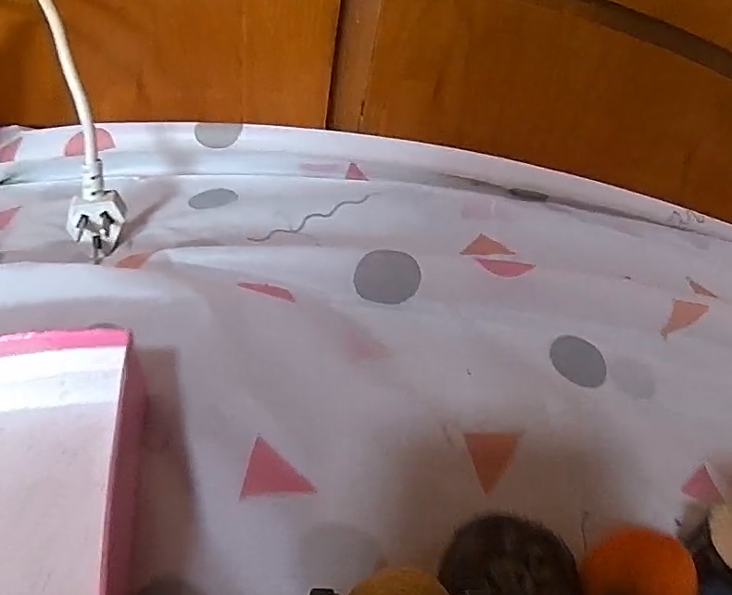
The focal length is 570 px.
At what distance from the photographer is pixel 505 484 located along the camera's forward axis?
191 millimetres

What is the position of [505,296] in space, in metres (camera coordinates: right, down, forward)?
(0.066, -0.002, 0.269)

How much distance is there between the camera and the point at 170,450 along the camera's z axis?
177mm

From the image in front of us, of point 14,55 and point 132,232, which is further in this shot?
point 14,55

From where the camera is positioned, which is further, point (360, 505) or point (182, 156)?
point (182, 156)

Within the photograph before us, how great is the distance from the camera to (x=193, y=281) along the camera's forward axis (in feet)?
0.773

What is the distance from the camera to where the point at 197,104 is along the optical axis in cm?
38.0

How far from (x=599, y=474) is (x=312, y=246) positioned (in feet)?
0.584

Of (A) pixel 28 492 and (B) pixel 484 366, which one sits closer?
(A) pixel 28 492

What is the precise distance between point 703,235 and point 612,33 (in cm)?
17.1

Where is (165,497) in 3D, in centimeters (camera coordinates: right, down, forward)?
(-6.4, 5.9, 16.2)

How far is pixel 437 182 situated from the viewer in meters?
0.378

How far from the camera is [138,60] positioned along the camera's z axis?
1.172ft

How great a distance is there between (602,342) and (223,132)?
258mm

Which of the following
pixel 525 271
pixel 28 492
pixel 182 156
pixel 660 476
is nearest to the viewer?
pixel 28 492

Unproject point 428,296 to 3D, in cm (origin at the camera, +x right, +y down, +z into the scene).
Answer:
(2.9, -0.1, 26.8)

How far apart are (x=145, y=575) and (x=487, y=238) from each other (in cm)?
26.0

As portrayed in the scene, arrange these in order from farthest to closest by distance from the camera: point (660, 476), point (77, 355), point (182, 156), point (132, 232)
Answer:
point (182, 156)
point (132, 232)
point (660, 476)
point (77, 355)

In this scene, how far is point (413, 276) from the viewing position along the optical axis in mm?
266

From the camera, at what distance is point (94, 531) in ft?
0.482

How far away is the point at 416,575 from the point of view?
108mm

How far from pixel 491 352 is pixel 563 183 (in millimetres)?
198

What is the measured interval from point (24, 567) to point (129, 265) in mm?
147
